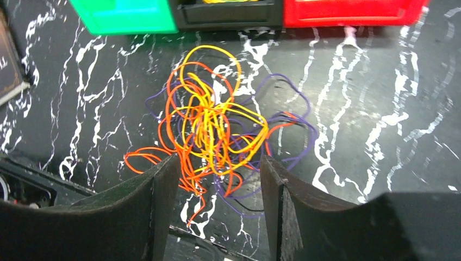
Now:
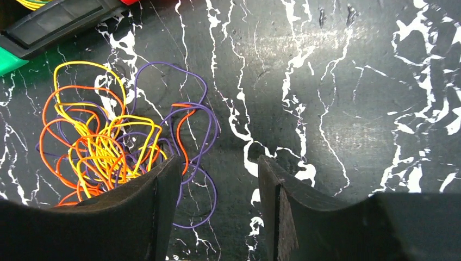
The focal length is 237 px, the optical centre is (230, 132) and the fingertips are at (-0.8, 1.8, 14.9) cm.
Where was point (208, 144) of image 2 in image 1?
[291, 154]
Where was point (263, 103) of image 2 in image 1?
[350, 139]
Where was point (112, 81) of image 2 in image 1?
[231, 73]
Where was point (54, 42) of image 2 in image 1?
[210, 28]
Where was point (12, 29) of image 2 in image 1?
[189, 7]
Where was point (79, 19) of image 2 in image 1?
[244, 21]
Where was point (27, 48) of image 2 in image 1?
[187, 24]
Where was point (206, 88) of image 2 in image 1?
[308, 110]
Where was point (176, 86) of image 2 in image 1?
[284, 99]
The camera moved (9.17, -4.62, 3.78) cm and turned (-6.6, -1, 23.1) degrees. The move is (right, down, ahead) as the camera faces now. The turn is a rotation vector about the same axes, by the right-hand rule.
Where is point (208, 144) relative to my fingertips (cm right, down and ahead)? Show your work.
In image 1: (291, 154)
Lens distortion: small
With the camera's turn undone = (291, 154) rotated by (6.6, 1, -23.1) degrees = (294, 101)
Disparity in x = 294 − 208 = 86 px
Pixels from centre = 294 − 230 = 64 px
Depth = (focal length × move right − pixels from centre × move ahead) ÷ disparity = (237 × 9.17 − 64 × 3.78) ÷ 86 = (2173.29 − 241.92) ÷ 86 = 1931.37 ÷ 86 = 22.5 cm
Right of the camera = (x − centre x) × depth ÷ focal length = (208 − 230) × 22.5 ÷ 237 = -2.1 cm
Down from the camera = (y − centre y) × depth ÷ focal length = (144 − 132) × 22.5 ÷ 237 = 1.1 cm
Offset = (right, down, depth) − fingertips = (-2.1, 1.1, 22.5) − (-0.8, 1.8, 14.9) = (-1.3, -0.7, 7.6) cm
Between the fingers? no
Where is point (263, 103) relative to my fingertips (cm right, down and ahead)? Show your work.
In image 1: (350, 139)
Lens distortion: small
With the camera's turn undone = (350, 139) rotated by (6.6, 1, -23.1) degrees = (344, 63)
Disparity in x = 344 − 263 = 81 px
Pixels from centre = 344 − 230 = 114 px
Depth = (focal length × move right − pixels from centre × move ahead) ÷ disparity = (237 × 9.17 − 114 × 3.78) ÷ 81 = (2173.29 − 430.92) ÷ 81 = 1742.37 ÷ 81 = 21.5 cm
Right of the camera = (x − centre x) × depth ÷ focal length = (263 − 230) × 21.5 ÷ 237 = 3.0 cm
Down from the camera = (y − centre y) × depth ÷ focal length = (103 − 132) × 21.5 ÷ 237 = -2.6 cm
Offset = (right, down, depth) − fingertips = (3.0, -2.6, 21.5) − (-0.8, 1.8, 14.9) = (3.8, -4.4, 6.6) cm
Between the fingers? no
